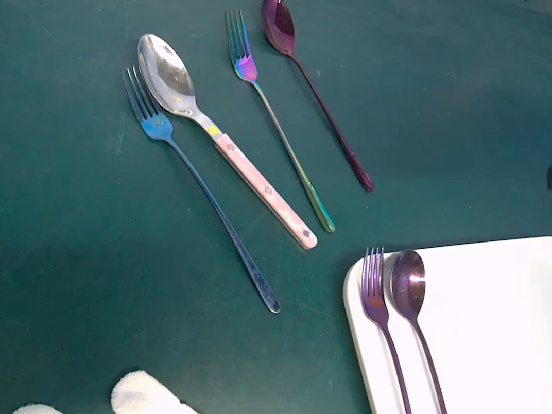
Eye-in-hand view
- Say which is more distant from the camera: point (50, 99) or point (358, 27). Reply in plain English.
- Checking point (50, 99) against point (358, 27), the farther from the camera turns out to be point (358, 27).
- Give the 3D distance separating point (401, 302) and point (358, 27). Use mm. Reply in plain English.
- The actual distance between point (401, 302) and point (358, 27) is close to 299 mm.
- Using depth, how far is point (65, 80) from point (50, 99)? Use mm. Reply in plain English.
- Straight-line distance, point (65, 80) to point (50, 99): 20 mm.
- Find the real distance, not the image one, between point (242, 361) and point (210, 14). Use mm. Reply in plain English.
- The distance separating point (242, 361) and point (210, 14) is roughly 301 mm.
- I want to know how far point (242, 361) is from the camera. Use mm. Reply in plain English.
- Along the camera's viewing axis, point (242, 361) is 237 mm out.
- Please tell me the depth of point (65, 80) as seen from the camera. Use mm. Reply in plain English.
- Point (65, 80) has a depth from the camera of 251 mm.
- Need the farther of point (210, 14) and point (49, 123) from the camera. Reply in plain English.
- Seen from the camera, of point (210, 14) and point (49, 123) the further one is point (210, 14).
